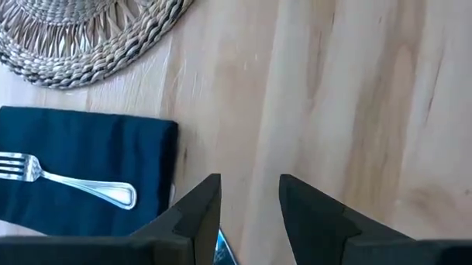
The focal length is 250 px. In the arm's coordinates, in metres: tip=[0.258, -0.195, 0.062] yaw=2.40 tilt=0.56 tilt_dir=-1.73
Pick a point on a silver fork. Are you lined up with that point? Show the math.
Silver fork: at (19, 165)
Where the gripper would land: (273, 179)
Error right in the picture: about -0.259 m
Error up in the picture: about 0.011 m
Picture right, in the arm's axes = (cos(yaw), sin(yaw)) = (cos(2.40), sin(2.40)) = (-0.737, 0.675)
Picture up, in the arm's axes = (-sin(yaw), cos(yaw)) = (-0.675, -0.737)
Move = error right * picture right + error up * picture up = -0.259 * (-0.737, 0.675) + 0.011 * (-0.675, -0.737) = (0.183, -0.183) m
Target = tip + move = (0.258, -0.195) + (0.183, -0.183) = (0.441, -0.378) m
Distance to move = sqrt(0.183^2 + (-0.183)^2) = 0.259 m
Lined up (within 0.02 m)? 0.259 >= 0.02, so no
